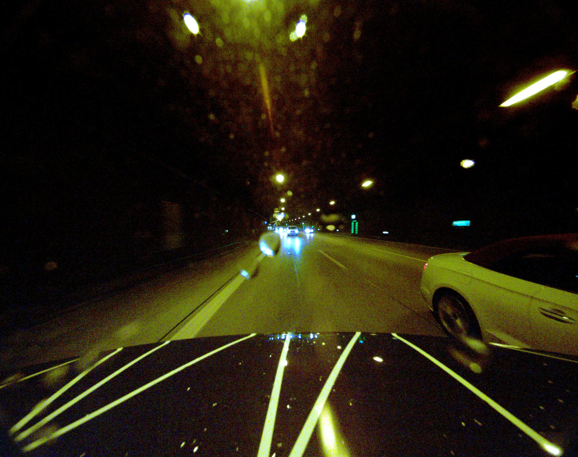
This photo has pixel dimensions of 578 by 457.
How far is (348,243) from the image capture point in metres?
18.4

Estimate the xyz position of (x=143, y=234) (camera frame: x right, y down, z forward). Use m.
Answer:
(-5.33, 0.14, 7.39)

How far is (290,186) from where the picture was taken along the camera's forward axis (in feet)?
55.4

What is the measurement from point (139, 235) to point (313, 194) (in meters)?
16.1

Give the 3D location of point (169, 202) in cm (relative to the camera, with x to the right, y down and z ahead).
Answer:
(-530, -125, 894)

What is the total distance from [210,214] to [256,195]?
8.46 m

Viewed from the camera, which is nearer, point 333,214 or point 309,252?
point 309,252

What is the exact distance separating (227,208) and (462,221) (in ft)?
55.0

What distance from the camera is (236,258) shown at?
38.7 ft

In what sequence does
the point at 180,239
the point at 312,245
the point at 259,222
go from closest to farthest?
the point at 180,239, the point at 312,245, the point at 259,222

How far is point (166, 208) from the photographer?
867 cm

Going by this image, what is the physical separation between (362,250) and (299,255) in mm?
4220

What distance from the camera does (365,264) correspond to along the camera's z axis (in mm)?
8753

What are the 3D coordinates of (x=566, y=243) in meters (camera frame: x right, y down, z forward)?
(10.75, 0.51, 7.90)

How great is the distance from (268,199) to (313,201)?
590cm

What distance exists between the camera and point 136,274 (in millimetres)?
7006

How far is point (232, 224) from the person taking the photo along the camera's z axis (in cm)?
1878

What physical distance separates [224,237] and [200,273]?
8.90 m

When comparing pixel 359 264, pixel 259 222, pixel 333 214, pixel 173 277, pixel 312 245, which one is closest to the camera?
pixel 173 277

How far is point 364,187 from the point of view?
56.4 feet

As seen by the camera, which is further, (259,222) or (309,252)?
(259,222)

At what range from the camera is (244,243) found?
838 inches

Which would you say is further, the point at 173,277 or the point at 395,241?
the point at 395,241
